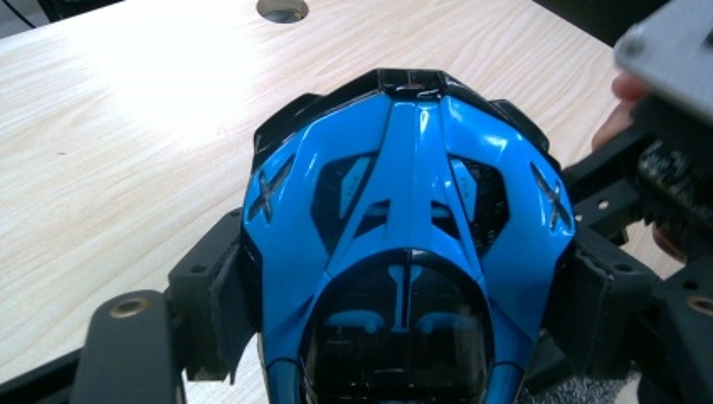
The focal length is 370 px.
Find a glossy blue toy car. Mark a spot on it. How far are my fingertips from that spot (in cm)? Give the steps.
Where the fingertips would meet: at (387, 226), depth ≈ 11.4 cm
Glossy blue toy car: at (407, 236), depth ≈ 6.6 cm
Forward = object depth - fingertip depth = 6.6 - 11.4 = -4.8 cm
Right of the fingertips ≈ 0.0 cm
Down from the fingertips ≈ -0.1 cm
Straight-line distance = sqrt(forward^2 + right^2 + down^2) = sqrt((-4.8)^2 + 0.0^2 + (-0.1)^2) = 4.8 cm
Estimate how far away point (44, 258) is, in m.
0.204
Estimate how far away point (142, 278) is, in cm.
20.6
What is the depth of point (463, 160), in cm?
6.5
